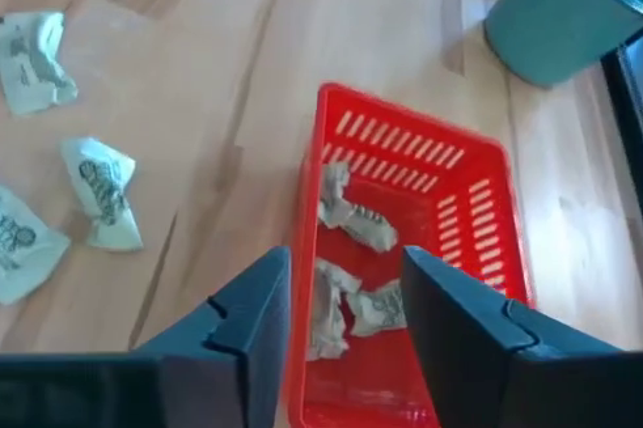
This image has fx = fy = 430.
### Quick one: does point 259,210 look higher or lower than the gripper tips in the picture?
Higher

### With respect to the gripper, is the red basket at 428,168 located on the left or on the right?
Right

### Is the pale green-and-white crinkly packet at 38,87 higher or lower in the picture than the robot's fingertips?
Higher

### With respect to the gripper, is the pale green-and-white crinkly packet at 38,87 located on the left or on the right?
Left

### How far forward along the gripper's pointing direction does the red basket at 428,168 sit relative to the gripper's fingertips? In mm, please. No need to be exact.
141 mm

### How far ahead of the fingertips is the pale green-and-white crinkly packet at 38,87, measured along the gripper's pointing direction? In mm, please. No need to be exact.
112 mm

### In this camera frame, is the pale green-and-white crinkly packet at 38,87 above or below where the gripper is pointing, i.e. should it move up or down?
Up

